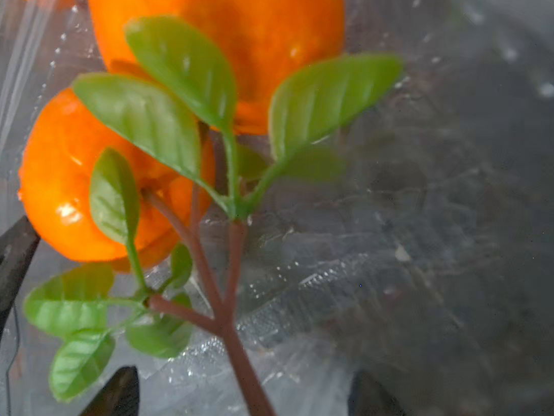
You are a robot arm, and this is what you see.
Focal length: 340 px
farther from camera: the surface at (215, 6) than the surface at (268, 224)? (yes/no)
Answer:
no
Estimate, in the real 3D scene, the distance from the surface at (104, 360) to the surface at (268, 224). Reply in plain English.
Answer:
As the crow flies, the surface at (104, 360) to the surface at (268, 224) is 6.8 cm.
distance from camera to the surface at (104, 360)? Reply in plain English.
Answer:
The estimated depth of the surface at (104, 360) from the camera is 10.4 cm.
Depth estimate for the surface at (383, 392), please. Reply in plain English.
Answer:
The camera's distance to the surface at (383, 392) comes out to 8.7 cm.
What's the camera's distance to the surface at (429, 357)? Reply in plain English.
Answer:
Relative to the camera, the surface at (429, 357) sits at a depth of 9.9 cm.
